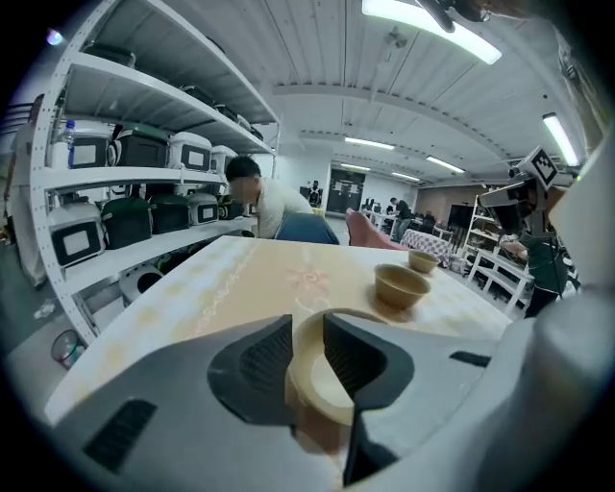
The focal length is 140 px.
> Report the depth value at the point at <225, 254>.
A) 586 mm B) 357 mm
B
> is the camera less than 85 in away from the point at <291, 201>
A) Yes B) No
A
